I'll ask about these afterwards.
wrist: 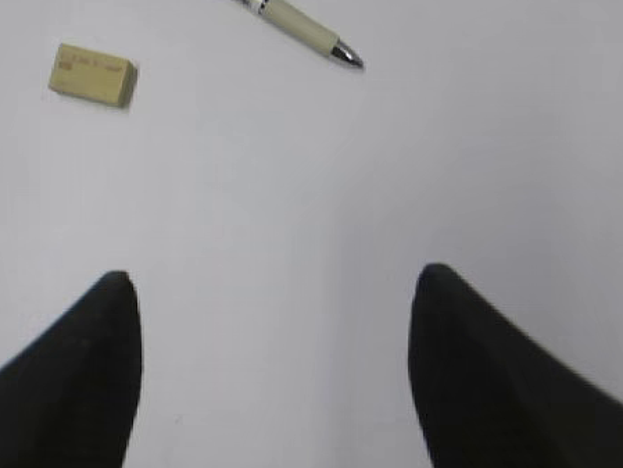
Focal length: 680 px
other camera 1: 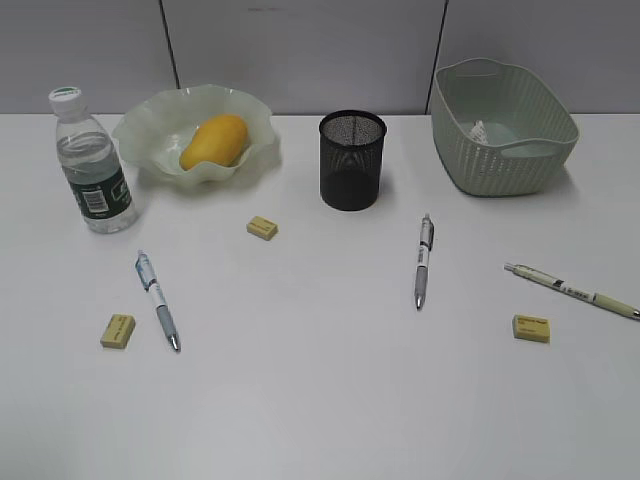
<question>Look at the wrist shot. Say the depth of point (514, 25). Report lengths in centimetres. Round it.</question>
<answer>Approximately 32 centimetres</answer>
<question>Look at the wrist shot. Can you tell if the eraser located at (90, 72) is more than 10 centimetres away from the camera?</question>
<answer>Yes</answer>
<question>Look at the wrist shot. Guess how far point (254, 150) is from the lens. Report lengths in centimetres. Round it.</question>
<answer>Approximately 31 centimetres</answer>
